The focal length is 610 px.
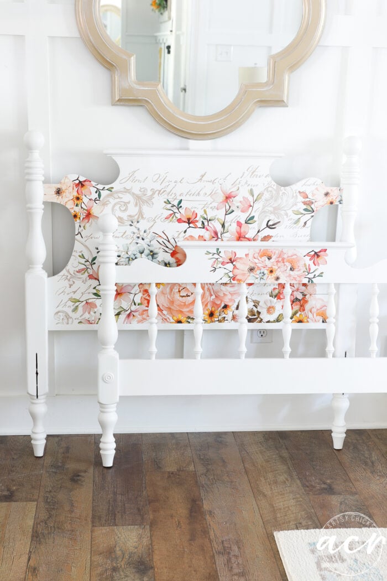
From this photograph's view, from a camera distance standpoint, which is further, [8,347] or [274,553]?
[8,347]

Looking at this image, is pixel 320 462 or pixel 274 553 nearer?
pixel 274 553

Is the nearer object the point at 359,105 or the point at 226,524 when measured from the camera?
the point at 226,524

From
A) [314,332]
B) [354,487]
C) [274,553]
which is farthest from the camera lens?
[314,332]

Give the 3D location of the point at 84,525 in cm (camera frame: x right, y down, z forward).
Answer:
(-29, 62, 162)

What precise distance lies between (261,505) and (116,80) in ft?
4.49

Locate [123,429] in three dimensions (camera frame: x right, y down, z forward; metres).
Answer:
(-0.25, 0.49, 2.19)

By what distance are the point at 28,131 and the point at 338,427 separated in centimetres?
141

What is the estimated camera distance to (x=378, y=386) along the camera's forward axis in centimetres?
199

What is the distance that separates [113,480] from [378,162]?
1.38 meters

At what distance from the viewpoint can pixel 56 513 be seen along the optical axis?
168cm

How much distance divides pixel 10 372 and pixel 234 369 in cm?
80

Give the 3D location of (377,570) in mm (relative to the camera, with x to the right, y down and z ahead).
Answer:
(435, 662, 1451)

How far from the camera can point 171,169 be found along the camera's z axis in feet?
6.63

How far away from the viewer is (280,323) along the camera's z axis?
83.7 inches

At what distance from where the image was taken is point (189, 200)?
6.69ft

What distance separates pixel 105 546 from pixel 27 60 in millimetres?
1462

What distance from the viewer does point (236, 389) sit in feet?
6.33

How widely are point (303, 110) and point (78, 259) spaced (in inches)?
35.8

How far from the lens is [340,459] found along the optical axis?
2039mm

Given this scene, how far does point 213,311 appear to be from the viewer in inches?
82.4

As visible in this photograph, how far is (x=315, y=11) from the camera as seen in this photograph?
197cm

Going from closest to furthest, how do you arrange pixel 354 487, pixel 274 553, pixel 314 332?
pixel 274 553 < pixel 354 487 < pixel 314 332
